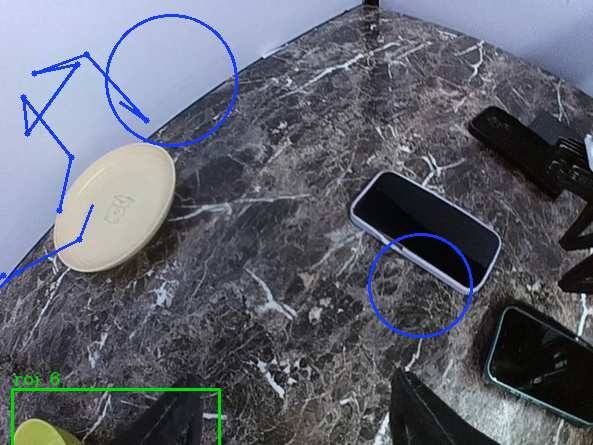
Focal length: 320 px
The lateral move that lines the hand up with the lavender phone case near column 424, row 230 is 12.8 cm to the right.
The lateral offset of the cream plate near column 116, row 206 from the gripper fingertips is 23.8 cm to the left.
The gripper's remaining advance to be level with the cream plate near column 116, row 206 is 29.9 cm.
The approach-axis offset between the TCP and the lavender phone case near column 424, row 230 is 20.1 cm.
